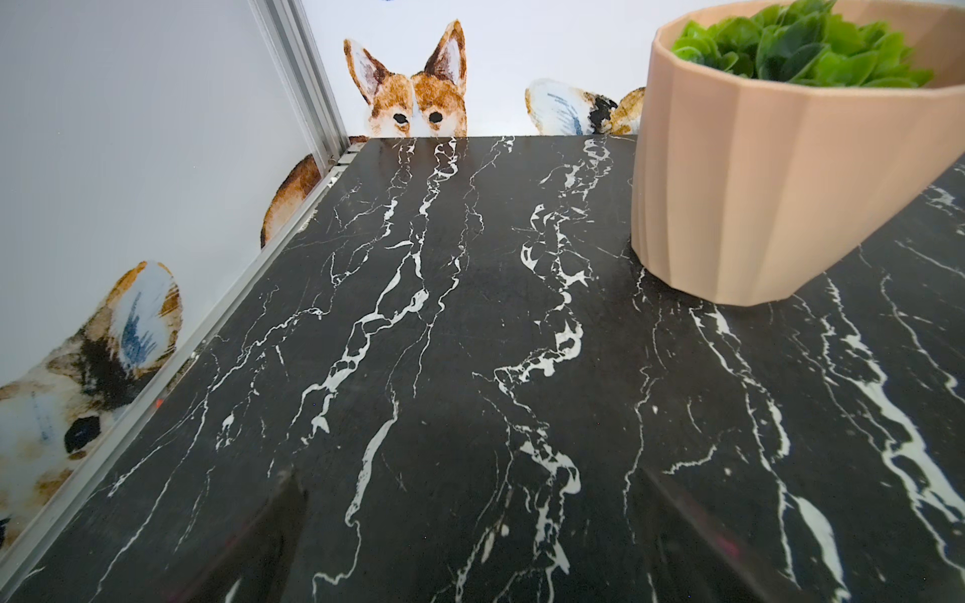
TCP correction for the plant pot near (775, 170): Right by 0.125 m / up by 0.068 m
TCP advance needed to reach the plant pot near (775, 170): 0.083 m
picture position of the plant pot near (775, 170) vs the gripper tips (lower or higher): Higher
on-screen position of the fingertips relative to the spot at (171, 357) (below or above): Below
